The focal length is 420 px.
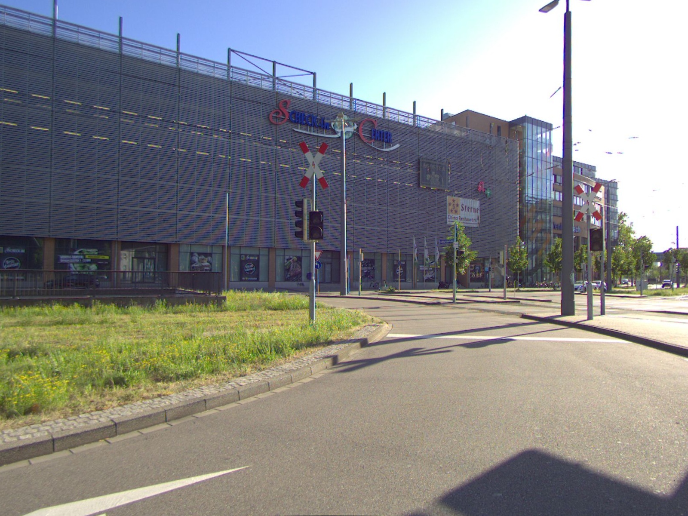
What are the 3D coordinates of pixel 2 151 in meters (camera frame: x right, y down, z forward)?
(-29.15, -8.75, 35.37)

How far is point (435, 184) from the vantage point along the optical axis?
200 ft

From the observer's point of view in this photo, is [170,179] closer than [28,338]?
No

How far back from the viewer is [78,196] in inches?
1493

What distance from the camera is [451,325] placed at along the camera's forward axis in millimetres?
12390

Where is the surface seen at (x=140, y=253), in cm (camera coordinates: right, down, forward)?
(-2096, -40, 4306)

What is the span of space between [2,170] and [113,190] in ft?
27.4

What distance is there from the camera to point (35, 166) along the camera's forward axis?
36.3 meters

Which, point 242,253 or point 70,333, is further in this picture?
point 242,253

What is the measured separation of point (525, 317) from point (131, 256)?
39.2 m

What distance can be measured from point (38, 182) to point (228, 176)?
17.1m

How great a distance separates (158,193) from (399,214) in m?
30.8

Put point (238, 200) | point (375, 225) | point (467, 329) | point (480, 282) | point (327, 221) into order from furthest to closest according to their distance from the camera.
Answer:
point (480, 282), point (375, 225), point (327, 221), point (238, 200), point (467, 329)

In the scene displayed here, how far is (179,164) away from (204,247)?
845 cm

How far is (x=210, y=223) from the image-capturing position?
44390 millimetres

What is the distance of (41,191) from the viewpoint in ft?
120

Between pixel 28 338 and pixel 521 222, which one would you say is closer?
pixel 28 338

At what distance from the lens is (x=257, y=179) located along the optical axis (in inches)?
1857

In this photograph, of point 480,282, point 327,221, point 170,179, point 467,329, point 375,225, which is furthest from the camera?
point 480,282

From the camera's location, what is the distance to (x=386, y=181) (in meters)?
68.2

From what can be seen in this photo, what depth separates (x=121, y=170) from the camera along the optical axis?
39858 millimetres

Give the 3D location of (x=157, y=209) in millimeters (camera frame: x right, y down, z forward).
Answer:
(-18498, -4669, 41549)

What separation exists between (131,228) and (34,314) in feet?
95.9
